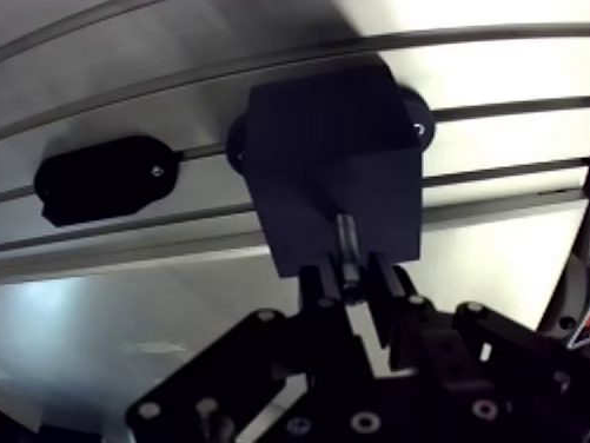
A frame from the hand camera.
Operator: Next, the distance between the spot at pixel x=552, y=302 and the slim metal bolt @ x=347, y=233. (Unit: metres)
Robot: 0.292
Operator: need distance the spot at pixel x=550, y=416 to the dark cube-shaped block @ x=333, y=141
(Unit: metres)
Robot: 0.133
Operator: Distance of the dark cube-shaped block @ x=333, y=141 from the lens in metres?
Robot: 0.187
